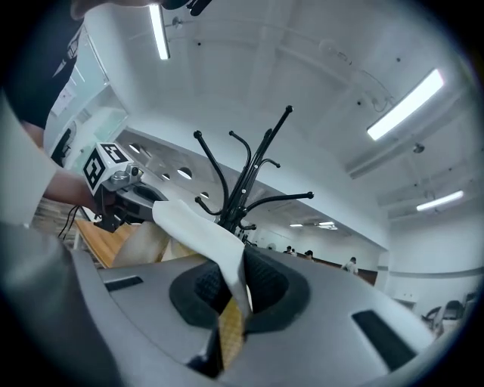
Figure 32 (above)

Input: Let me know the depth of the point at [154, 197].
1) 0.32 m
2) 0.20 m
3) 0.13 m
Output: 2
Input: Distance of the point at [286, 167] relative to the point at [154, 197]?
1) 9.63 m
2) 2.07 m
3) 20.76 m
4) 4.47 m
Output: 2
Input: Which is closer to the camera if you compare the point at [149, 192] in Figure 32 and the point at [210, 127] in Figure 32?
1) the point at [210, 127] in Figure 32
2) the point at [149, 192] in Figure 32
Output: 2
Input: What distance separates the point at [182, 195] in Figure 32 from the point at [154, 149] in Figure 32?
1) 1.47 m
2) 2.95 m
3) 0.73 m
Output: 2
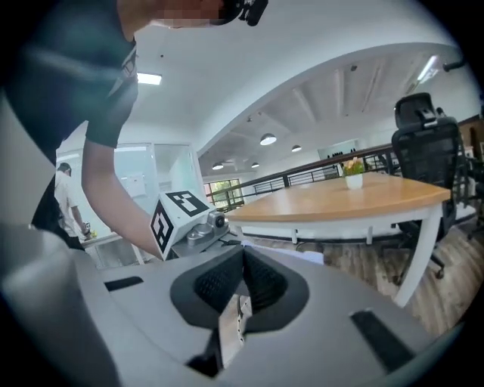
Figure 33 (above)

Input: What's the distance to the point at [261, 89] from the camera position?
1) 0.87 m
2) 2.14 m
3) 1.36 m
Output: 3
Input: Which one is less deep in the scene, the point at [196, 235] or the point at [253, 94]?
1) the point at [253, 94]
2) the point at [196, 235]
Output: 2
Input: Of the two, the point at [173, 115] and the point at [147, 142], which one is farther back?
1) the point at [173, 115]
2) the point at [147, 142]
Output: 1
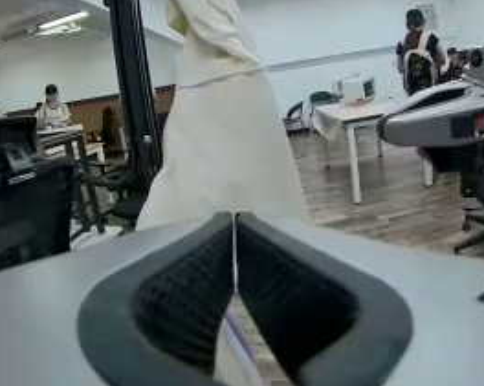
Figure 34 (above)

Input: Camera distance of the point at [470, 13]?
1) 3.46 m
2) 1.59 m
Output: 1
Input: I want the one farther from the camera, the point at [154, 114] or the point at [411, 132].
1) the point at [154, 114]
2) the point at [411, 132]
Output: 1
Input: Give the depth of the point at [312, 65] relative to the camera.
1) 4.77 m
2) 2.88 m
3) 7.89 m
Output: 1
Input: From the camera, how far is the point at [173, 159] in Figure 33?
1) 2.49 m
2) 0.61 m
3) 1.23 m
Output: 1
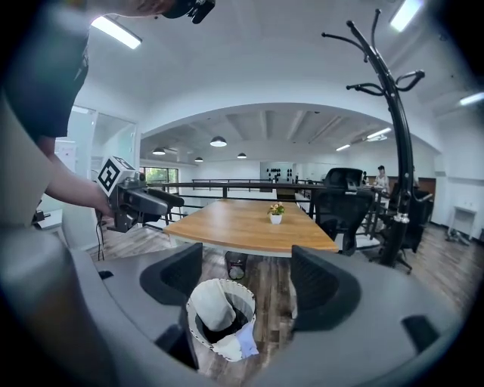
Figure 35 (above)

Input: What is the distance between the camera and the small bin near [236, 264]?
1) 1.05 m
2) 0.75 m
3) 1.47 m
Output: 1
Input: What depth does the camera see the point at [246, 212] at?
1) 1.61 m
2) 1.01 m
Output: 2
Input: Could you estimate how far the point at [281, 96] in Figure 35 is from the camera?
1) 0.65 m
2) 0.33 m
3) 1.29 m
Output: 3
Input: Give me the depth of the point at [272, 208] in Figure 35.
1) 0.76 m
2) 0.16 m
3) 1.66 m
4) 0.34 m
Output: 1
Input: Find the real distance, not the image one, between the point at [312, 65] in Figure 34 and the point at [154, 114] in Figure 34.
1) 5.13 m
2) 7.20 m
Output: 1
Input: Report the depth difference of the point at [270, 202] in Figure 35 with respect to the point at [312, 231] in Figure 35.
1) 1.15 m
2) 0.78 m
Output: 2
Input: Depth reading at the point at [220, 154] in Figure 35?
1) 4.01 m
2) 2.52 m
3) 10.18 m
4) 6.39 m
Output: 4
